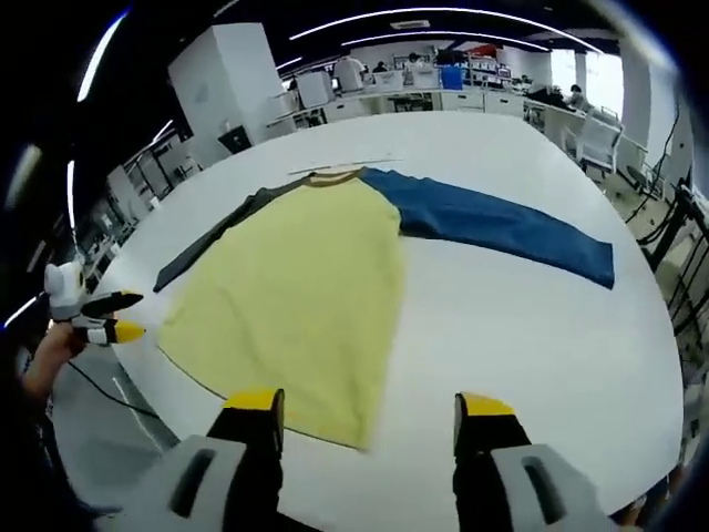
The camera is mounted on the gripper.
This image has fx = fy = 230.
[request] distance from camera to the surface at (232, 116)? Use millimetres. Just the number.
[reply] 1867
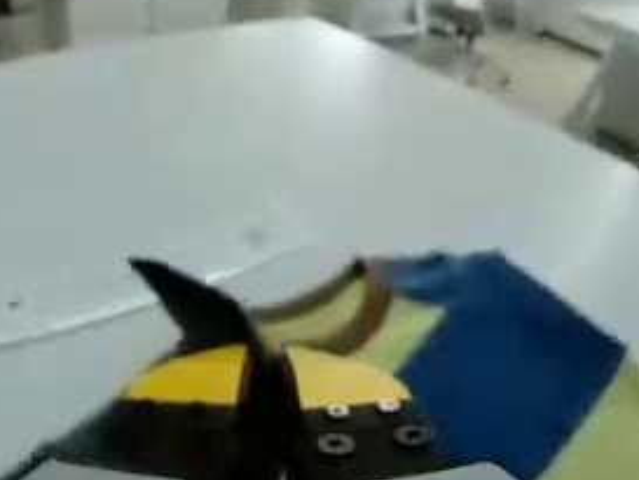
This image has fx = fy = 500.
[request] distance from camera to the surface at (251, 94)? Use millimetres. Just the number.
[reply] 631
